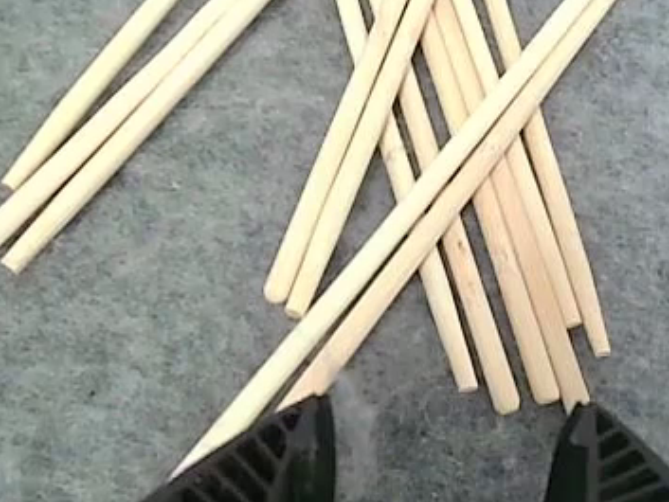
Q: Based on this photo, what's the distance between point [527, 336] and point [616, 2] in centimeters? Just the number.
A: 10.5
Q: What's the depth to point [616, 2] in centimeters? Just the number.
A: 23.3
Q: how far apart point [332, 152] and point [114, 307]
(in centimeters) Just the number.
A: 5.9
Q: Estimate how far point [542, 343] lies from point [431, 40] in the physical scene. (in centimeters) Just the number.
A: 8.3
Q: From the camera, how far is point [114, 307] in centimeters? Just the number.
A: 18.1
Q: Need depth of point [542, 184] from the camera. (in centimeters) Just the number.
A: 20.3
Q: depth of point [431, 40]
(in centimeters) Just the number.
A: 21.6
